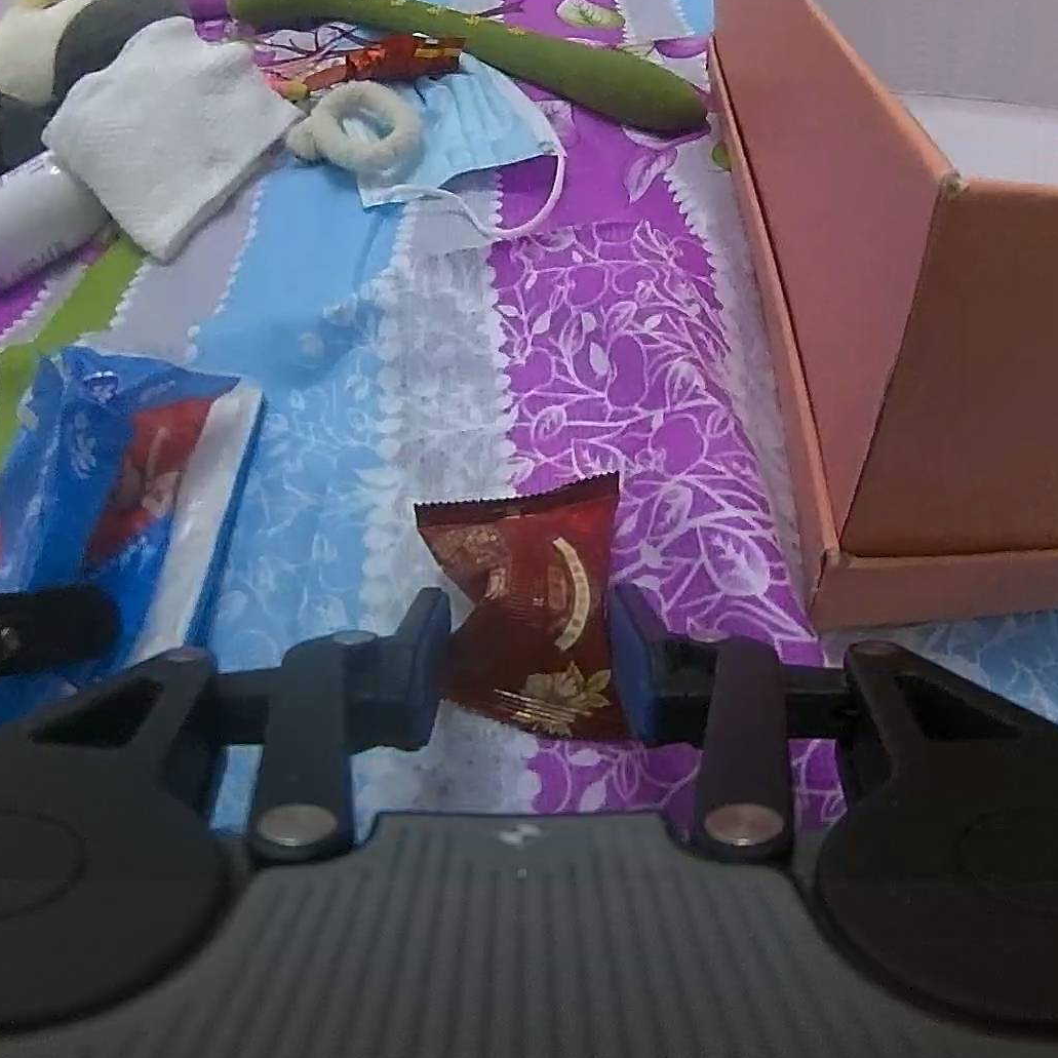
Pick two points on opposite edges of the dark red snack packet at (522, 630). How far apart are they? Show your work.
True span ~ 5.3 cm
Edge pixels: (517, 497), (526, 728)
Span in the image = sqrt((526 - 517)**2 + (728 - 497)**2) = 231 px
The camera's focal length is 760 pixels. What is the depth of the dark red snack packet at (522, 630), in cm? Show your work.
Distance = focal length * true span / span in the image = 760 * 5.3 / 231 = 17.4 cm
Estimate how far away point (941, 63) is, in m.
0.331
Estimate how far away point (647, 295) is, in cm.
23.2
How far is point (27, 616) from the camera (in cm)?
14.2
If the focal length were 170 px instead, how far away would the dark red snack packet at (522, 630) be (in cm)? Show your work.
Distance = focal length * true span / span in the image = 170 * 5.3 / 231 = 3.9 cm
